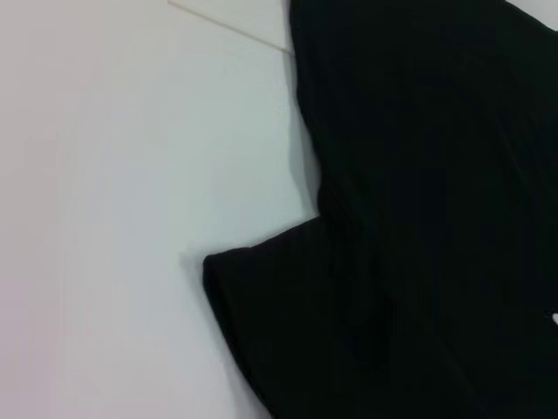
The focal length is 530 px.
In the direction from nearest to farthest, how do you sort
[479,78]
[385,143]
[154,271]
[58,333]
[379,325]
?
1. [58,333]
2. [154,271]
3. [379,325]
4. [385,143]
5. [479,78]

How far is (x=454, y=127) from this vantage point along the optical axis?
0.396 metres

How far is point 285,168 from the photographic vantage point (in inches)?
11.05

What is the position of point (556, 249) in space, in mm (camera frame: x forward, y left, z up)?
(371, -196, -25)

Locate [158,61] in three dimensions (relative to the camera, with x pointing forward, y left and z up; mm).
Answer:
(278, 60, 79)

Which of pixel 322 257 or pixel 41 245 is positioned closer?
pixel 41 245

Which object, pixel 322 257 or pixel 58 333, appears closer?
pixel 58 333

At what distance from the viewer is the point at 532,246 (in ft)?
1.166

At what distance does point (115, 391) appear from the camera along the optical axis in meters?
0.176

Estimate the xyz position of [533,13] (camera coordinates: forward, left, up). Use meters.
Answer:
(0.680, -0.330, 0.253)

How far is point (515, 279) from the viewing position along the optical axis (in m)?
0.323

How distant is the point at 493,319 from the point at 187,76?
210mm

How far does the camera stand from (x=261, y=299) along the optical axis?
22.3 centimetres

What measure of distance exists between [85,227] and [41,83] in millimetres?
74

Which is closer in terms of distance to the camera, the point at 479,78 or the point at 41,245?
the point at 41,245

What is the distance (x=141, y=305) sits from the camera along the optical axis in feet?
0.645

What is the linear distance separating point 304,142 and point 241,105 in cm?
4.2

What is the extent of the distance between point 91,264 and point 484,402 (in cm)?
18.6

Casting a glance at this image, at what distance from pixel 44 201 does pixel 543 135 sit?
1.399 feet

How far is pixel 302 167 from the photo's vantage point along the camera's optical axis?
28.8 cm

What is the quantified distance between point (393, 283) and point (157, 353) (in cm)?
12.6

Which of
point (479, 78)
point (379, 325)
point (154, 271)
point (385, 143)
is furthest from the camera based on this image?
point (479, 78)

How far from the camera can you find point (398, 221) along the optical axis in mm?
298
